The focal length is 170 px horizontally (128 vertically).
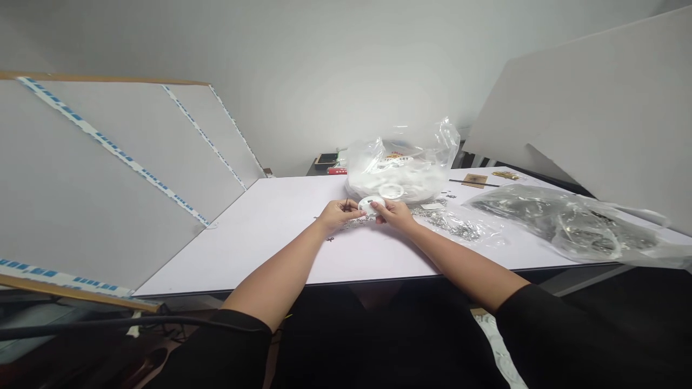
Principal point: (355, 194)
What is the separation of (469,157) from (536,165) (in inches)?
33.11

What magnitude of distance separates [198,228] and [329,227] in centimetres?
40.5

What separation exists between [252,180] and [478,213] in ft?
2.899

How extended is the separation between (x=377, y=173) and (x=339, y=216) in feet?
0.684

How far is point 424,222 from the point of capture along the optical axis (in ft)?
1.537

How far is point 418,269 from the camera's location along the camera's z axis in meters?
0.350

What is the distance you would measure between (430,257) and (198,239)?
585mm

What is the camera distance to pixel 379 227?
1.514 ft

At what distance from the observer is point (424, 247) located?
1.130 feet

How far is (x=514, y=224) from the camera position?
1.471 ft

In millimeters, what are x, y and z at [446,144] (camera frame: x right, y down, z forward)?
(204, -148, 380)

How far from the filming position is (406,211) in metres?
0.386

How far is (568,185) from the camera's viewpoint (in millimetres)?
689

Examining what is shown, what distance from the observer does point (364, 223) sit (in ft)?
1.571

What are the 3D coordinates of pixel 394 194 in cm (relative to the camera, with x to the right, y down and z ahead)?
(10.9, 0.1, 47.4)

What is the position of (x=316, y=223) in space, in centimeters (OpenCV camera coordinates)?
(-8.5, 8.6, 37.1)

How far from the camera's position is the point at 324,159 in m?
1.402
